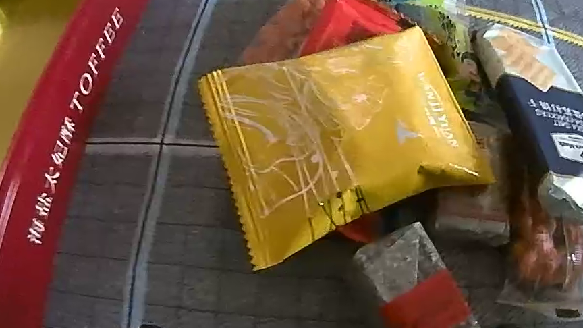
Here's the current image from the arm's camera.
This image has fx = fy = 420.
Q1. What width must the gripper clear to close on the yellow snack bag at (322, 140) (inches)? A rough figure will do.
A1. Probably around 2 in.

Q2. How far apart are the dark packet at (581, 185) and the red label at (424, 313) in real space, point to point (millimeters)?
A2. About 79 mm apart.

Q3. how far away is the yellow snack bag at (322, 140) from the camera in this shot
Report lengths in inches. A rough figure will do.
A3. Roughly 5 in from the viewpoint.

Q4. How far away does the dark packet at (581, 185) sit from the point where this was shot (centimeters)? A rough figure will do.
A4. 14 cm or so.

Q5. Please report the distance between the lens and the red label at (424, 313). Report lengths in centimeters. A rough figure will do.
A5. About 13 cm from the camera.

